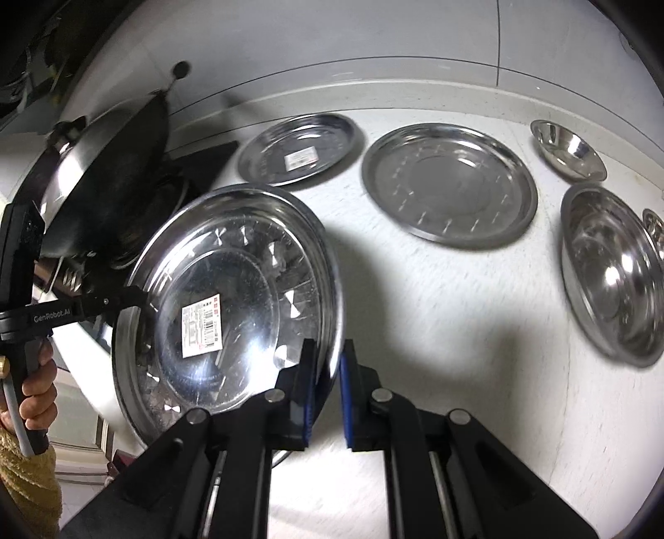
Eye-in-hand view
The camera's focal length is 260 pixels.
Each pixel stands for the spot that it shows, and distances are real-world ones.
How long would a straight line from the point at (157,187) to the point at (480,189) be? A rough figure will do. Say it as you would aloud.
four hundred sixty-three millimetres
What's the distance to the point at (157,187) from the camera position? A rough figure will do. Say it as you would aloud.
three hundred thirty-four millimetres
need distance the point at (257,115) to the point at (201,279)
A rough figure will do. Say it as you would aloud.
three hundred eighty-four millimetres
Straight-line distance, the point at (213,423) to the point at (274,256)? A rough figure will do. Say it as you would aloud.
one hundred five millimetres
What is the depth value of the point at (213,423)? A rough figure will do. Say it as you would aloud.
sixty-six millimetres
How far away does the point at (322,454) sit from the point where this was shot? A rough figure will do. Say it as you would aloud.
one hundred fifty-five millimetres
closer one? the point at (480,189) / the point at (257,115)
the point at (480,189)
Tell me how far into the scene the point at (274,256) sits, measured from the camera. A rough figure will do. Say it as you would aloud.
one hundred fifty-two millimetres
